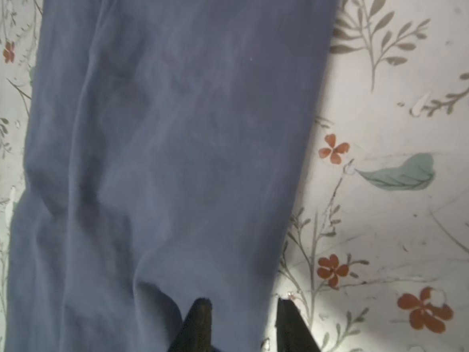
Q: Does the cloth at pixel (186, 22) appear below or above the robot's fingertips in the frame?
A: above
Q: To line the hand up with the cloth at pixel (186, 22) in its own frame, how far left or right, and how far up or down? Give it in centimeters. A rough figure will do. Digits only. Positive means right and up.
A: -3, 9
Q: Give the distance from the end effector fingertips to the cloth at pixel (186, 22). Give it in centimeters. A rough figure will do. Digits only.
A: 13
